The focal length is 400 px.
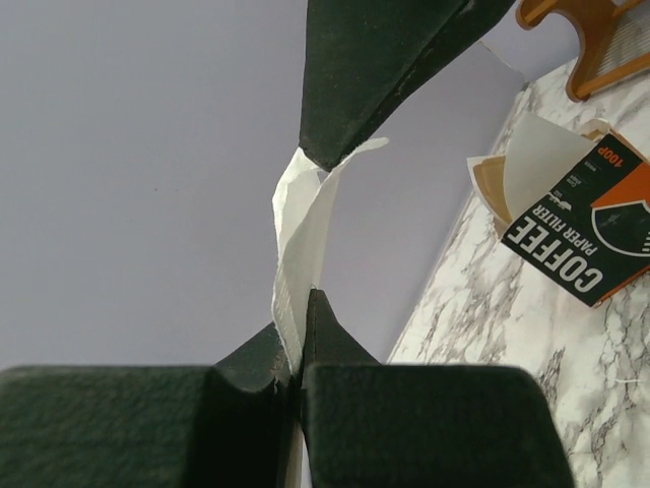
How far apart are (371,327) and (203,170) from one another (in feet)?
1.34

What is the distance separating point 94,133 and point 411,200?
1.832 ft

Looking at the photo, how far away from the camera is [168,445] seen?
3.0 centimetres

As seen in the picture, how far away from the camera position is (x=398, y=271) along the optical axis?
76.8 cm

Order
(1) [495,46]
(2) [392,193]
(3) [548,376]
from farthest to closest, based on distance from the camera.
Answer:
(1) [495,46] → (2) [392,193] → (3) [548,376]

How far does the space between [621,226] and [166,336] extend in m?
0.61

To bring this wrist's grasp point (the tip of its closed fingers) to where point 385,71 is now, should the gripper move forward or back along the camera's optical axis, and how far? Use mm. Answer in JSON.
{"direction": "back", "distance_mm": 52}

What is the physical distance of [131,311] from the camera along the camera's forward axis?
609mm

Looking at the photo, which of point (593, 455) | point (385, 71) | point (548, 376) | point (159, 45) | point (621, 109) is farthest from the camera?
point (159, 45)

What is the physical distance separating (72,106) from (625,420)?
78.1cm

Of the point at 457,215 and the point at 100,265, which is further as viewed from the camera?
the point at 457,215

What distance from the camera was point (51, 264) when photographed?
0.58 meters

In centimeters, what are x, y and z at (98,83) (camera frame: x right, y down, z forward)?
(-35.6, -25.5, 60.8)

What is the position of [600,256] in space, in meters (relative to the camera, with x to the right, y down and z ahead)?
(0.272, 0.008, 0.394)

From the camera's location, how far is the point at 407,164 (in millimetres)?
786

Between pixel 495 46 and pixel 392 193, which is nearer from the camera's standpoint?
pixel 392 193

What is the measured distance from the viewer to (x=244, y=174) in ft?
2.21

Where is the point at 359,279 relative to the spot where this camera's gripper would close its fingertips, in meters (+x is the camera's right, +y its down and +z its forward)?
(0.063, 0.037, 0.592)

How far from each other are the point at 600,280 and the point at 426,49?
411mm

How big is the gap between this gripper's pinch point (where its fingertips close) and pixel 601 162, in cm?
33.6

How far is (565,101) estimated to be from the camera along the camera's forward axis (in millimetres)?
688

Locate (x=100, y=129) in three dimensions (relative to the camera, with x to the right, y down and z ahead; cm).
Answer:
(-35.1, -18.3, 60.6)

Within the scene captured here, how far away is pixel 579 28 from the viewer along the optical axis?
2.097 ft

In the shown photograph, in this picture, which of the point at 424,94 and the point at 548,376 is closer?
the point at 548,376

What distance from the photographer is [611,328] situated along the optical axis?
39.2 centimetres

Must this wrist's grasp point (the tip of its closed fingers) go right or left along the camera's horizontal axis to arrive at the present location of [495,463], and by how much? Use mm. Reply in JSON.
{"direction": "right", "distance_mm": 19}

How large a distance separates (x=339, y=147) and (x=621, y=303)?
1.394ft
